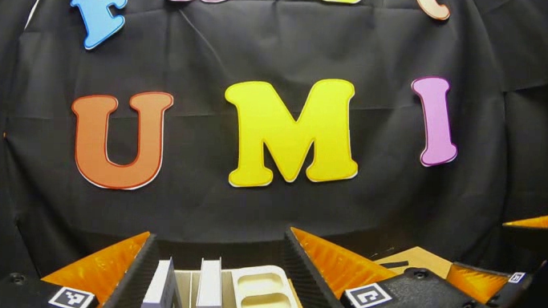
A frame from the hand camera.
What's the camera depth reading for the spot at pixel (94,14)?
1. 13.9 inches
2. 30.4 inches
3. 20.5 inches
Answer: 3.
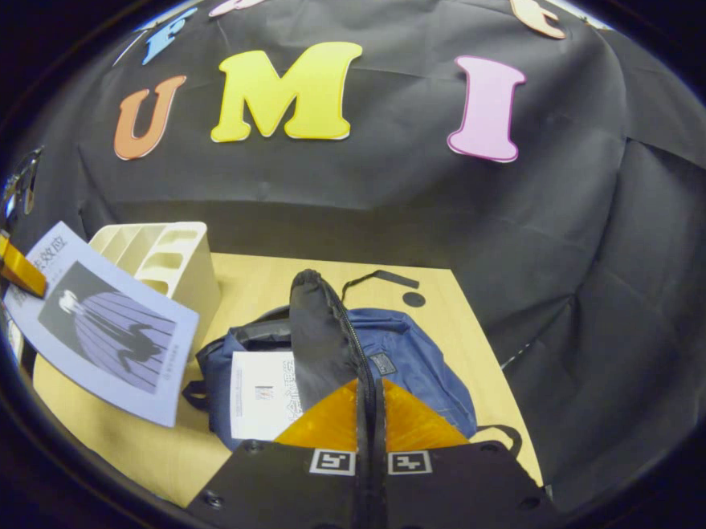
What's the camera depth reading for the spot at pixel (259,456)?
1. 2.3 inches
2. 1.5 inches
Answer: 1.
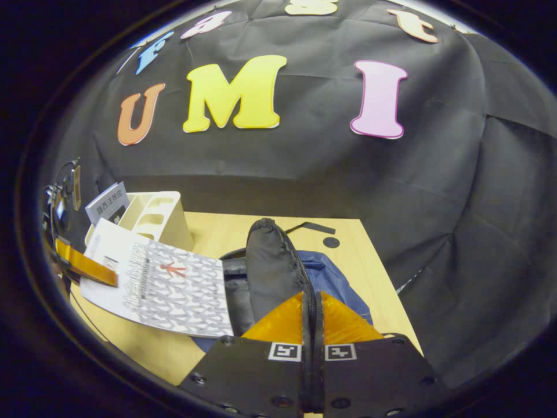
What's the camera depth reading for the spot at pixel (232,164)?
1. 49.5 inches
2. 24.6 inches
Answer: 2.
